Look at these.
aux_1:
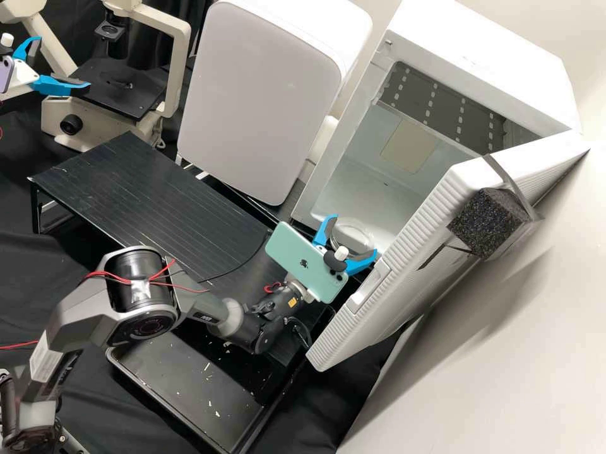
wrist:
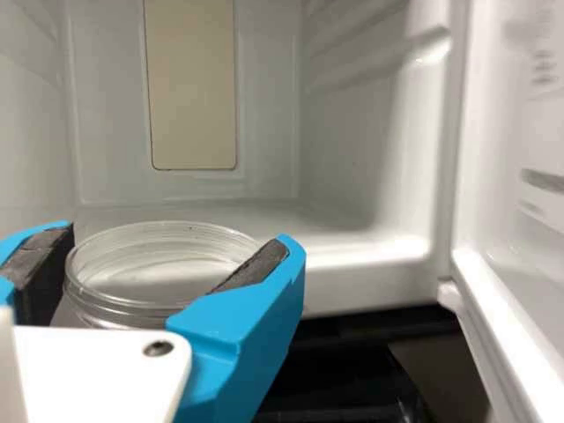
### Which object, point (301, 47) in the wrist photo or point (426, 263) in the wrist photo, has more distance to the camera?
point (301, 47) in the wrist photo

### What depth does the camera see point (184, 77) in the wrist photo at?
444mm

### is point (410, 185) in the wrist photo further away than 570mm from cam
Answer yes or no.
no

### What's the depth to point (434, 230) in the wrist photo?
245mm

